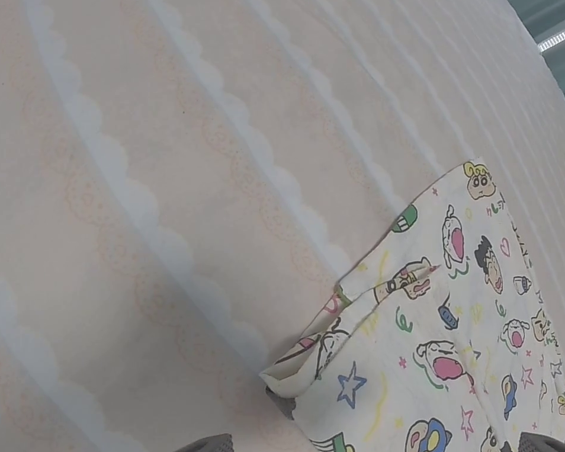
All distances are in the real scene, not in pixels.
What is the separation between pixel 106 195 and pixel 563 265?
57.6cm

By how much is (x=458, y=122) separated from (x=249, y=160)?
10.08 inches

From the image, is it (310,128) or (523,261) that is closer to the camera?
(310,128)

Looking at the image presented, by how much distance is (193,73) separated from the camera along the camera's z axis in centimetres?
19.0

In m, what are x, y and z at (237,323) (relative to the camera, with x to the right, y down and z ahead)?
(-0.024, 0.048, 0.152)

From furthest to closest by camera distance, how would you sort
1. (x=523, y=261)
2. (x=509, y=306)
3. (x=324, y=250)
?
(x=523, y=261) → (x=509, y=306) → (x=324, y=250)

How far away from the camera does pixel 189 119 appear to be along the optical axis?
17.9cm

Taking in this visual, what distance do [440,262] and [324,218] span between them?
0.109 metres

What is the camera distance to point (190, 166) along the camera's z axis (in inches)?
6.72

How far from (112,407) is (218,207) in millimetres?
108

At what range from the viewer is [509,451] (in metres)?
0.188

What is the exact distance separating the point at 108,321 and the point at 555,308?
0.498m

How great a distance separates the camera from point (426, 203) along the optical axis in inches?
9.35

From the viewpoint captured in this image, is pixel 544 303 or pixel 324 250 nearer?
pixel 324 250

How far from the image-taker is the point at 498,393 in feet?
0.674

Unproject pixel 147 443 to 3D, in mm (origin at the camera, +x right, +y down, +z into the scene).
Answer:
(-67, 91, 116)

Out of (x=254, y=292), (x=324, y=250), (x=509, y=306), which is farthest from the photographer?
(x=509, y=306)

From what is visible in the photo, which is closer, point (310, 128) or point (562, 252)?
point (310, 128)

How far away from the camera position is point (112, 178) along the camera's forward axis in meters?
0.152

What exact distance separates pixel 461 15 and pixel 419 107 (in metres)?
0.365

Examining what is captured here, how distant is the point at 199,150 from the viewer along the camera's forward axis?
0.176 m

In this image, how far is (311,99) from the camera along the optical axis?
223mm

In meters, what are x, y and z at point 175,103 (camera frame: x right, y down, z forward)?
(-0.063, -0.070, 0.179)
